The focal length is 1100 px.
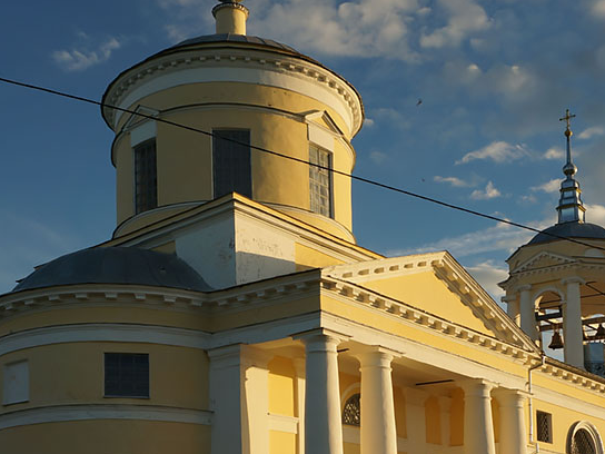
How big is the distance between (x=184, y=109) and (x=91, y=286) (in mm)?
6608

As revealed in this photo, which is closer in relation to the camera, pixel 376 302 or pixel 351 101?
pixel 376 302

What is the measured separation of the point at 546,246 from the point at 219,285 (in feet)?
54.9

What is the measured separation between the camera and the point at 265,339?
67.4ft

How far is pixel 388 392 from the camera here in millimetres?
21356

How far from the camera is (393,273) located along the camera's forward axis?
22506 mm

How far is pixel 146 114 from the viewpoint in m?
26.5

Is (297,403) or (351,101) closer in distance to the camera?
(297,403)

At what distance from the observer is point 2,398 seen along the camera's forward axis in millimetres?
21487

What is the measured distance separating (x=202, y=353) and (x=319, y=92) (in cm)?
845

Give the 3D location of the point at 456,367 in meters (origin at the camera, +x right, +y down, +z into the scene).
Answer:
(3.40, 3.10, 24.05)

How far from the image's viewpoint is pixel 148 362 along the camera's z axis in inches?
821

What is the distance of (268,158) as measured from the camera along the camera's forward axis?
83.7 feet

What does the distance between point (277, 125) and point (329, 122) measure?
1798mm

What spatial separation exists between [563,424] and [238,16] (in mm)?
14218

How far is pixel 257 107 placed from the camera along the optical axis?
25.8m

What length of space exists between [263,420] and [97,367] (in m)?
3.30

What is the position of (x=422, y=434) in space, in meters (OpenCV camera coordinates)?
(2.92, 5.07, 26.57)

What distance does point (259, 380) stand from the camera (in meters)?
21.2

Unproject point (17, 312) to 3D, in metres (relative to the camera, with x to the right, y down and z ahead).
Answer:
(-5.57, 1.66, 21.43)

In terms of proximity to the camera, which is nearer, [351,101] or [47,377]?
[47,377]
